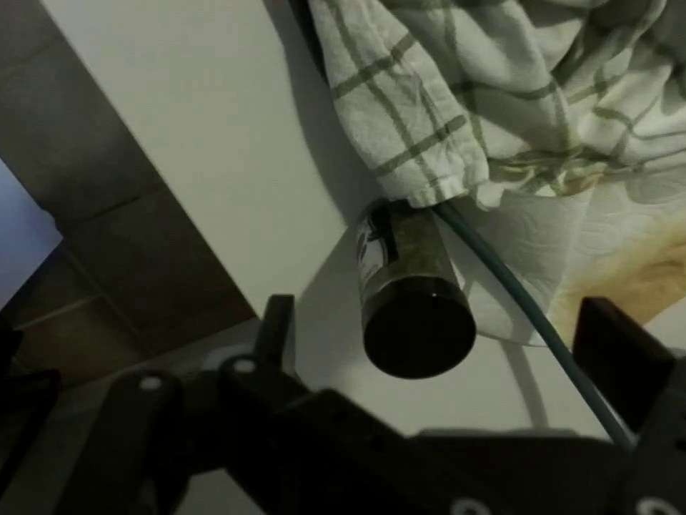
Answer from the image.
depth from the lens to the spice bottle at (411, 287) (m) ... 0.21
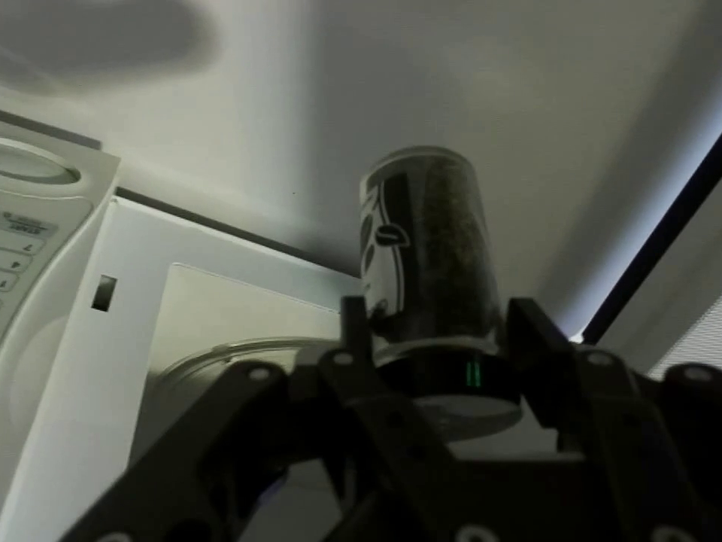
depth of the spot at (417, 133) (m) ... 0.35
